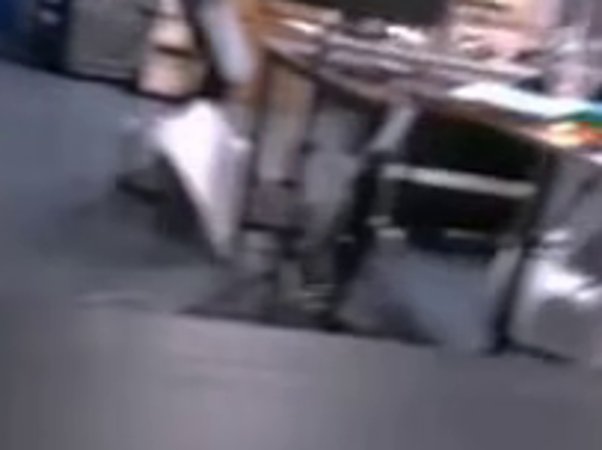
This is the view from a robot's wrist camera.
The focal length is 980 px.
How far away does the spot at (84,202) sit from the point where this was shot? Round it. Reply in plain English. Measured from the camera, the spot at (84,202) is 3.7 meters away.
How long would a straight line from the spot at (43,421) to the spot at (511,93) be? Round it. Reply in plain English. The estimated distance from the spot at (511,93) to the spot at (43,421) is 1.9 meters.
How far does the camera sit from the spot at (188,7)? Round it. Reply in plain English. The z-distance from the camera to the spot at (188,7) is 3.8 meters.
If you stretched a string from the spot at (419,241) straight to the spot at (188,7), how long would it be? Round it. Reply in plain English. The Euclidean distance from the spot at (419,241) to the spot at (188,7) measures 1.3 meters.
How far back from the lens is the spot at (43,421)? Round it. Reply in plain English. In camera coordinates, the spot at (43,421) has a depth of 0.5 meters.
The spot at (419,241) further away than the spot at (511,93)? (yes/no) Yes
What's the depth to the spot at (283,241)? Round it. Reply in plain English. From the viewpoint of this photo, the spot at (283,241) is 2.5 meters away.
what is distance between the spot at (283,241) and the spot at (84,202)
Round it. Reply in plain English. The estimated distance from the spot at (84,202) to the spot at (283,241) is 1.4 meters.
